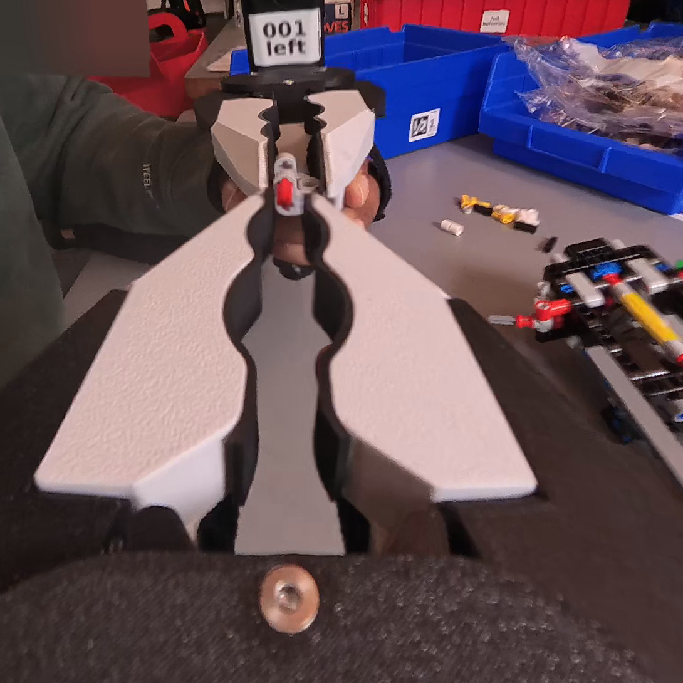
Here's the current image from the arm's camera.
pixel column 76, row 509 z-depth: 6.3 cm.
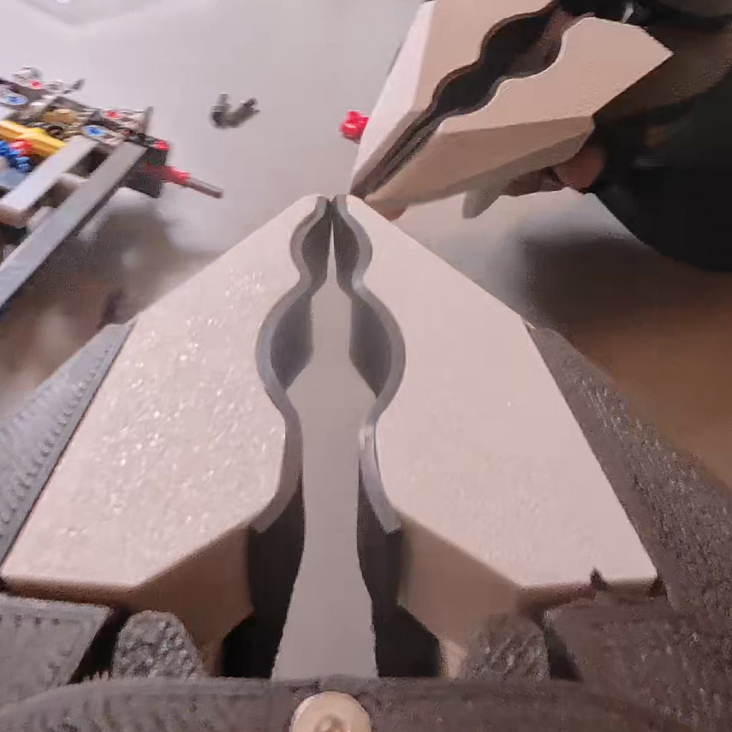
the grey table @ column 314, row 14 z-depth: 44.4 cm.
